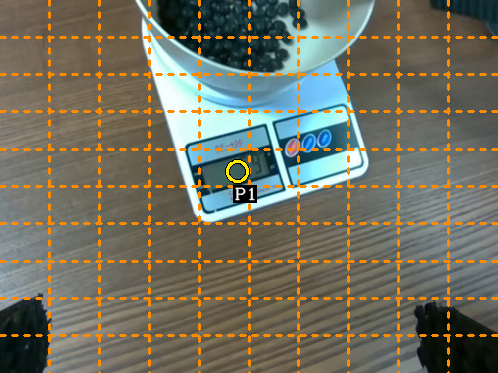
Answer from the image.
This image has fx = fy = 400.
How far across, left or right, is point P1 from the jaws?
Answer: left 0.004m
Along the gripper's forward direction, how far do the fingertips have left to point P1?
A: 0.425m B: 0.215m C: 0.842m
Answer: B
